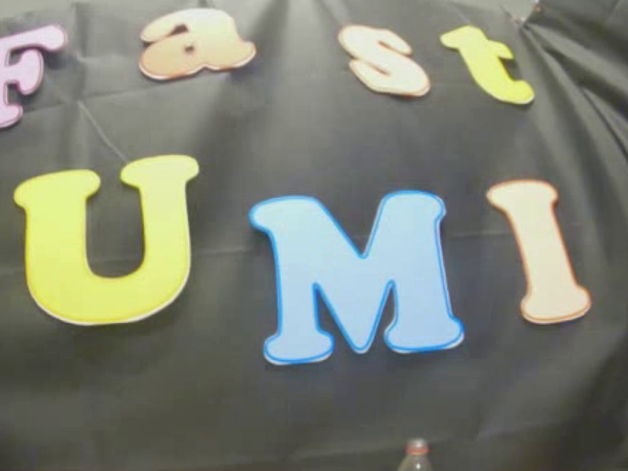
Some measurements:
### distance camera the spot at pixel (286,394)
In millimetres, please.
~711 millimetres.

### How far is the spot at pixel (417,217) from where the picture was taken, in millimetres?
~882 millimetres.

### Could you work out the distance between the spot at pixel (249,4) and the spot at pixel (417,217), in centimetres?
~75.9 centimetres.

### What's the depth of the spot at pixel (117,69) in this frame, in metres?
~0.943 metres.

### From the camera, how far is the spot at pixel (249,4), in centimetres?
~110.4 centimetres.

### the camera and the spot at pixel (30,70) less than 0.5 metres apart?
No.

